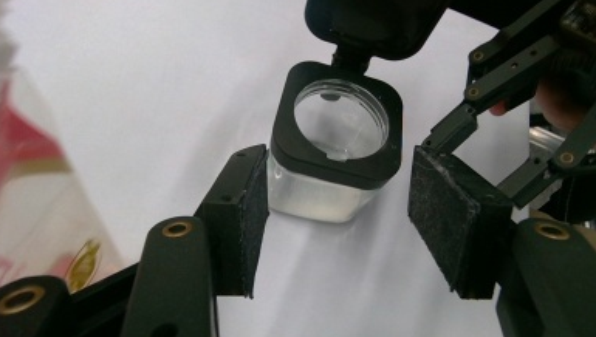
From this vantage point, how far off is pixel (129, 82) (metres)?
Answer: Close to 0.273 metres.
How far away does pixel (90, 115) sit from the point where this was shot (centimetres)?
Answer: The depth is 25.3 centimetres.
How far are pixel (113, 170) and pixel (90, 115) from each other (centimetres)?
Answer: It comes to 5.2 centimetres.
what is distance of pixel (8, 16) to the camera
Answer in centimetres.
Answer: It's about 28.1 centimetres away.
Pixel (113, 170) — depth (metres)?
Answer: Maybe 0.237 metres.
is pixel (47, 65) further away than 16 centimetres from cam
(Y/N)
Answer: Y
